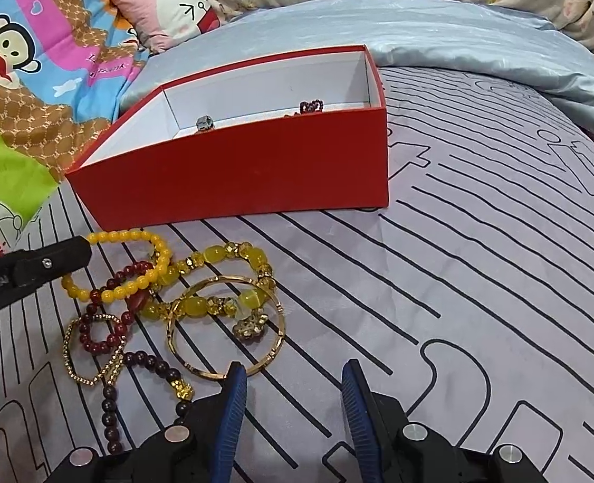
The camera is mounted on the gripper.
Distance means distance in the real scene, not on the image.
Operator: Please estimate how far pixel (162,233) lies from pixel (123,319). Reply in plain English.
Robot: roughly 8.0 centimetres
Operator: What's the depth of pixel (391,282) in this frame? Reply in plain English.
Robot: Depth: 16.0 centimetres.
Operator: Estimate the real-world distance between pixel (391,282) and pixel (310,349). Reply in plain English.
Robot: roughly 5.3 centimetres
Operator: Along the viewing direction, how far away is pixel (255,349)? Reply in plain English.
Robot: It's roughly 14.8 centimetres from the lens.
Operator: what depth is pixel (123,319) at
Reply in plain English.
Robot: The depth is 16.2 centimetres.
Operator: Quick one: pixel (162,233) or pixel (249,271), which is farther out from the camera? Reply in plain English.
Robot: It would be pixel (162,233).
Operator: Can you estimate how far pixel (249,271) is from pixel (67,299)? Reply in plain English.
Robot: It's about 14.8 centimetres.
